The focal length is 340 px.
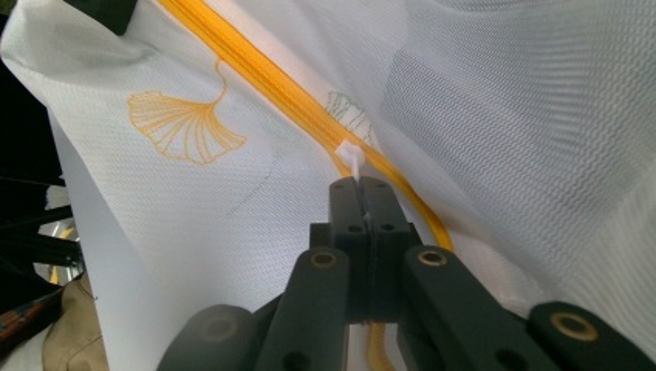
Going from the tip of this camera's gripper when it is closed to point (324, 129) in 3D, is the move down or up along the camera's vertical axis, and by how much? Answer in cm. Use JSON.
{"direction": "up", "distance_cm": 3.0}

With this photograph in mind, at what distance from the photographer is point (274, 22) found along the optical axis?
0.15 m

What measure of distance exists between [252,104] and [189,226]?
0.211 feet

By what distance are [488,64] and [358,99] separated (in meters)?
0.05

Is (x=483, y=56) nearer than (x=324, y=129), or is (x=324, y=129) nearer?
(x=483, y=56)

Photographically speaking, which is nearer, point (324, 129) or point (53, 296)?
point (324, 129)

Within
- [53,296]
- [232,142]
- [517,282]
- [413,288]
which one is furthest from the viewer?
[53,296]

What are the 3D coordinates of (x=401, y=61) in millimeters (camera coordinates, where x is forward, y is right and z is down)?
(116, 26, -43)

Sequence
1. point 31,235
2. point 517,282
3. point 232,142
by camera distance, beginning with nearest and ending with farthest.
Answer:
point 517,282 → point 232,142 → point 31,235

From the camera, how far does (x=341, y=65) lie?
0.14 m

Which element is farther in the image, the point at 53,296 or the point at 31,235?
the point at 31,235

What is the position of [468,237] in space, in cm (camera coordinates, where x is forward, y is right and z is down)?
(10.5, 4.4, 1.6)

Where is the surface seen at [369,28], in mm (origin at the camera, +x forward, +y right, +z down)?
(125, 15, -58)

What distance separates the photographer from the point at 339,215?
0.09m

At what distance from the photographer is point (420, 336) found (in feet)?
0.22

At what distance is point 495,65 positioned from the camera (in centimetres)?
9.5

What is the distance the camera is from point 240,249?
0.473ft

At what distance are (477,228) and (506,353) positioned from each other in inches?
2.11

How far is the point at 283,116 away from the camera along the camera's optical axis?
15.8 centimetres

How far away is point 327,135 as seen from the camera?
0.463ft

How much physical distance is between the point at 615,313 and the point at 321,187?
0.321ft

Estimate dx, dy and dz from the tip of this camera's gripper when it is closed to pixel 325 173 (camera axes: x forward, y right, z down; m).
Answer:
(0.030, -0.010, -0.011)

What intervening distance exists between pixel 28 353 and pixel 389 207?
1.288 ft

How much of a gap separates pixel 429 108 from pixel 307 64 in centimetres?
6.8

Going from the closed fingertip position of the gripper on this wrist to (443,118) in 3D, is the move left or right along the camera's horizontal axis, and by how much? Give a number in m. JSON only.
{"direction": "right", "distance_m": 0.025}

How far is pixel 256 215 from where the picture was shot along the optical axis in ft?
0.48

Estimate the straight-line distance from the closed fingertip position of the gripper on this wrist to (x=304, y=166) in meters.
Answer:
0.04
